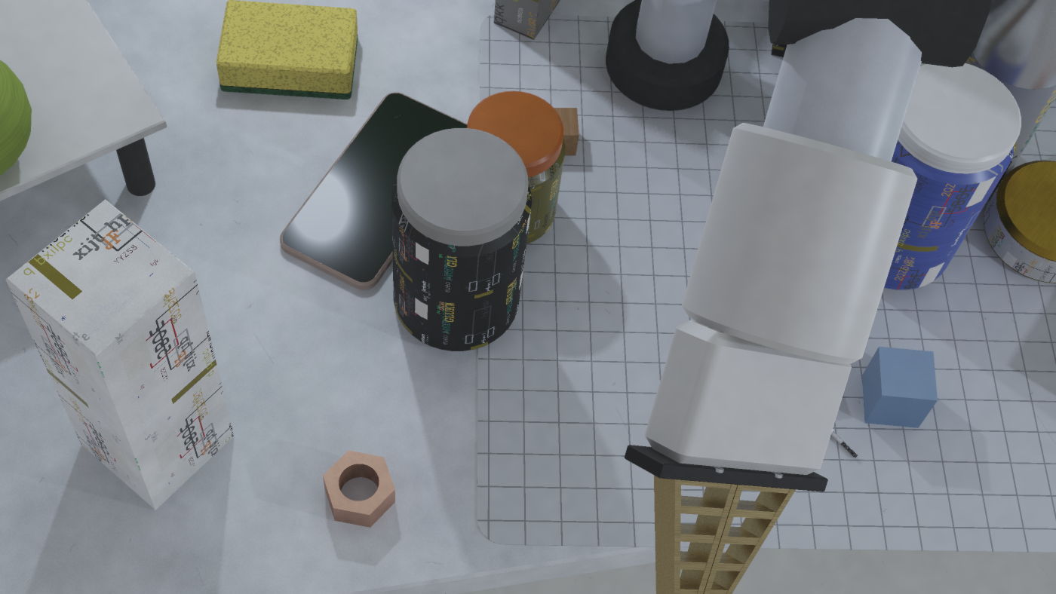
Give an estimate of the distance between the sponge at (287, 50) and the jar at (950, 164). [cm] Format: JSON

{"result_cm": 45.9}

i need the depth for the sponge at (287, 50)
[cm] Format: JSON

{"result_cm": 103.1}

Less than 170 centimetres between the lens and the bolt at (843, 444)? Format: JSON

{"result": true}

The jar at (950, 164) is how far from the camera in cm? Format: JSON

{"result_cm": 87.8}

